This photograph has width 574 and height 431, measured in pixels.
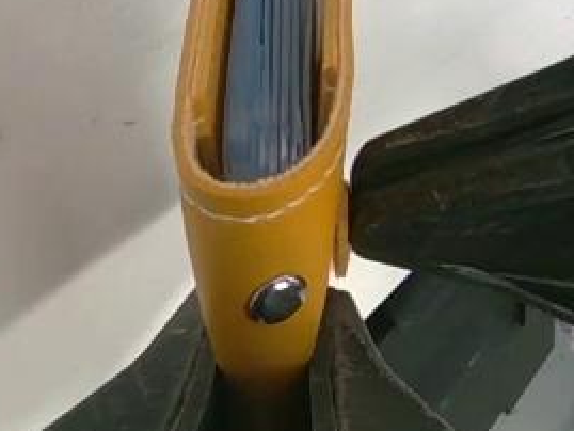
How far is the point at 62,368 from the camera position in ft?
0.713

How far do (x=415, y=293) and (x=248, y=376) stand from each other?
25.5 cm

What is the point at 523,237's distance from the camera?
0.476ft

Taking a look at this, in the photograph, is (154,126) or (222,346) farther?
(154,126)

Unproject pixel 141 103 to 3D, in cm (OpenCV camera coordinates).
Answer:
(-3.3, -2.6, 21.4)

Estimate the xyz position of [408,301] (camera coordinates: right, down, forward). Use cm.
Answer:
(4.6, 3.3, 35.2)

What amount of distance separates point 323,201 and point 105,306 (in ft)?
0.453

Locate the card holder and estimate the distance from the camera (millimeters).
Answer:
(263, 62), 106 millimeters

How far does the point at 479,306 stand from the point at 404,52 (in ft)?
0.488

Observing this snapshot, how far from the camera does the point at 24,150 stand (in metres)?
0.191

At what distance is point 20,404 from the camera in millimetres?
210

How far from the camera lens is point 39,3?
183 mm

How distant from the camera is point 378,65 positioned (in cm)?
29.0

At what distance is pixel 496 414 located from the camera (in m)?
0.469

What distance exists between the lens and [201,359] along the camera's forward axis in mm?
108
